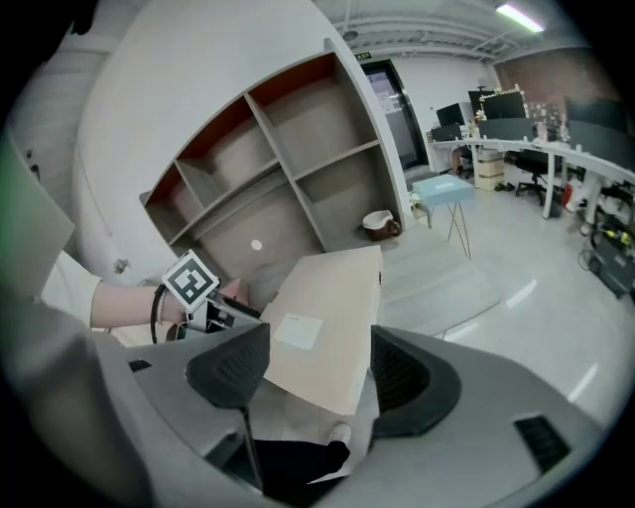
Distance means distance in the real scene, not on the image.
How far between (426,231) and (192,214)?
0.912 m

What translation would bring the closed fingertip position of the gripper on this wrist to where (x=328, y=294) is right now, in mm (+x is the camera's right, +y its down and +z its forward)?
(24, 28, 173)

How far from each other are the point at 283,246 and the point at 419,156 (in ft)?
12.191

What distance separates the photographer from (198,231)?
58.8 cm

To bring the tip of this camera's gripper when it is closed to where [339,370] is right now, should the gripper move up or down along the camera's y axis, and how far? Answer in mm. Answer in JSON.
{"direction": "down", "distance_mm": 95}

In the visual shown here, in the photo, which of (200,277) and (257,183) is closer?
(200,277)

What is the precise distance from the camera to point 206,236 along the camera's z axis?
2.016ft

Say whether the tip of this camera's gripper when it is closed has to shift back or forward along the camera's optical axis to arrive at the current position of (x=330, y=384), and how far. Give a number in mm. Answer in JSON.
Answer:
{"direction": "forward", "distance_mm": 40}

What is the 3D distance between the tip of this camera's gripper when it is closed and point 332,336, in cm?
12.2

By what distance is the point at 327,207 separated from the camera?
1.769 feet

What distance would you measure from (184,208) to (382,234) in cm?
83.4

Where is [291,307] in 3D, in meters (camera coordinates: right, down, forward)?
(-0.059, 0.113, 0.293)

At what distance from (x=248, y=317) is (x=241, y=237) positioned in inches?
18.72

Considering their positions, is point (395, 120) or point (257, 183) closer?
point (257, 183)

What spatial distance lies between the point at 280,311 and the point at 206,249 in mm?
623

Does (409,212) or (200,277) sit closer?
(200,277)

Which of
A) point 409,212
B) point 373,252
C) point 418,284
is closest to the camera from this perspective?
point 418,284

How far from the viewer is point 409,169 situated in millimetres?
2773

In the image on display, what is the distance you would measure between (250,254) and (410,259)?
632mm

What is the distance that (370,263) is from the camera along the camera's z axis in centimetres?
29.9

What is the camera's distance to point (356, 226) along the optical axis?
0.571 metres

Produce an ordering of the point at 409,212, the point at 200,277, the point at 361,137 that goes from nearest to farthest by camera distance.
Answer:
the point at 200,277 < the point at 361,137 < the point at 409,212

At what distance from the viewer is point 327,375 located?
157 mm

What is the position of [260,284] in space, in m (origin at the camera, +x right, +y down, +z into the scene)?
(-0.234, 0.127, 0.560)

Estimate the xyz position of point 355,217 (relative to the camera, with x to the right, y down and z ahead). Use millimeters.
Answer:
(137, -132, 554)

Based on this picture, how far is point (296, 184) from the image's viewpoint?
380mm

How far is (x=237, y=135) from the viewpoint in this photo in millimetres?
405
